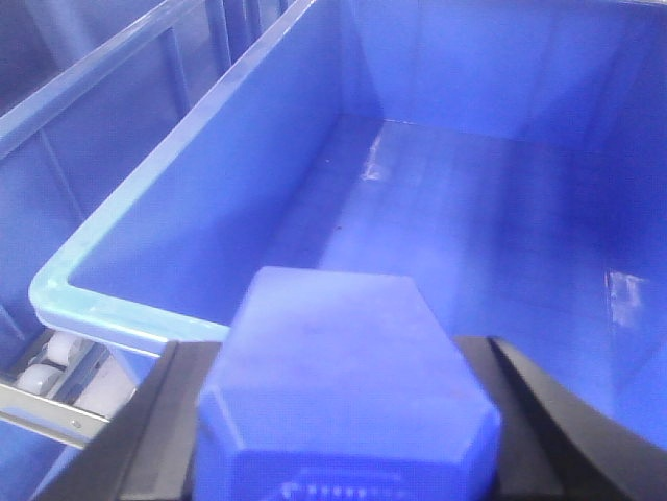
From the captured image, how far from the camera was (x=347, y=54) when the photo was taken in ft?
1.949

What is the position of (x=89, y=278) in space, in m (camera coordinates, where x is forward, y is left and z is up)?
(0.274, 0.131, -0.025)

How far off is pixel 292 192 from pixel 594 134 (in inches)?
13.28

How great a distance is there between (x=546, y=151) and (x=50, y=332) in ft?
1.750

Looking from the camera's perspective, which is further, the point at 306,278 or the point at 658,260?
the point at 658,260

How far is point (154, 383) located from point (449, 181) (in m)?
0.495

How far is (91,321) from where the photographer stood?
24.3 centimetres

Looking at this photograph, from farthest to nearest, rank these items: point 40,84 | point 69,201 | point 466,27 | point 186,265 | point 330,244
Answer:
point 40,84, point 466,27, point 330,244, point 69,201, point 186,265

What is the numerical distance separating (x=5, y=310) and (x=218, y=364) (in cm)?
40.9

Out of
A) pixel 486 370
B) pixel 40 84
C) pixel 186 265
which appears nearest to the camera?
pixel 486 370

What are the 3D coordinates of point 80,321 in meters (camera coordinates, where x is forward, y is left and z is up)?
(0.245, 0.121, -0.043)

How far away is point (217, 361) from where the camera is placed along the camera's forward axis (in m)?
0.073

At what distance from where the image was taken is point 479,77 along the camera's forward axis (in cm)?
56.5

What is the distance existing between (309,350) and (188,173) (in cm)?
28.6

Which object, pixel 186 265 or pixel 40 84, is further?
pixel 40 84

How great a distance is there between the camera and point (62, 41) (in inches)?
29.24

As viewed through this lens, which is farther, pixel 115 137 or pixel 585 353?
pixel 115 137

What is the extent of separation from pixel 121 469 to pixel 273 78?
1.332 ft

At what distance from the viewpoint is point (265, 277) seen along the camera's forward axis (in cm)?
11.2

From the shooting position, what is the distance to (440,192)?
1.778 ft

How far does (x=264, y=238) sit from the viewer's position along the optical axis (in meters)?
0.480

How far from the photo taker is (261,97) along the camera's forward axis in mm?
424

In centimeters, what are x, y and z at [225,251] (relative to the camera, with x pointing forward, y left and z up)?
(41.1, 8.7, -1.6)
